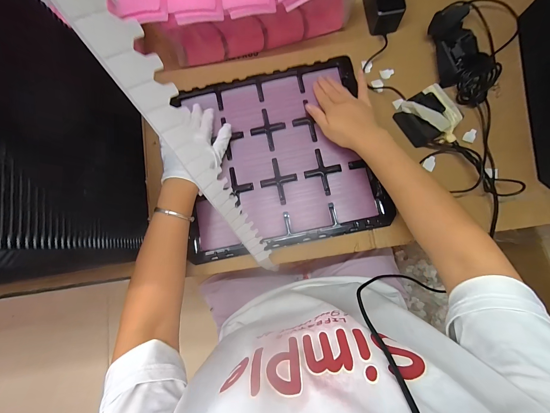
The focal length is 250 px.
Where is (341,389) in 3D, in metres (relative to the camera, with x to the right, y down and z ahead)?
(0.062, 0.171, 0.233)

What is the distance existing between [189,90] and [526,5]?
63.9 cm

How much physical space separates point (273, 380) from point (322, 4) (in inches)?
23.52

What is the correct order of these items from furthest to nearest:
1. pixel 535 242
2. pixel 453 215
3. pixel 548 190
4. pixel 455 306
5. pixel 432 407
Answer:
1. pixel 535 242
2. pixel 548 190
3. pixel 453 215
4. pixel 455 306
5. pixel 432 407

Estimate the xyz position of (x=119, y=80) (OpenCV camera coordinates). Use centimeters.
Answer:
(-9.4, -7.6, 15.0)

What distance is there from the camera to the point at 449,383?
8.43 inches

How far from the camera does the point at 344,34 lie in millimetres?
496

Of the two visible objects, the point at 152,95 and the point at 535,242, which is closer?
the point at 152,95

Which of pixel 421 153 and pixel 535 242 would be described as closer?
pixel 421 153

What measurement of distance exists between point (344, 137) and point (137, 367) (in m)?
0.42

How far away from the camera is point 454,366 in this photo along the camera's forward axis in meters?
0.24

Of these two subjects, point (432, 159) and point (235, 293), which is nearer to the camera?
point (432, 159)

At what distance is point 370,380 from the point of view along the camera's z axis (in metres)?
0.23

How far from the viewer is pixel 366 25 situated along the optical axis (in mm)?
496

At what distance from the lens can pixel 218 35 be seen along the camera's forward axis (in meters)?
0.46

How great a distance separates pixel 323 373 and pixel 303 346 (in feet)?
0.12

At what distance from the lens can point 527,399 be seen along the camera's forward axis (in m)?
0.18

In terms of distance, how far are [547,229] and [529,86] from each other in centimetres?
104.2

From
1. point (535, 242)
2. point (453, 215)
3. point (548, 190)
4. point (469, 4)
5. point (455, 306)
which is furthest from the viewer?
point (535, 242)

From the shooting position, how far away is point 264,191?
0.45 metres

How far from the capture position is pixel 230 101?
486 mm

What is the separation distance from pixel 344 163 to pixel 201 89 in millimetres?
311

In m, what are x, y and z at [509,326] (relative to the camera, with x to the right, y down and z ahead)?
(0.212, 0.108, 0.225)
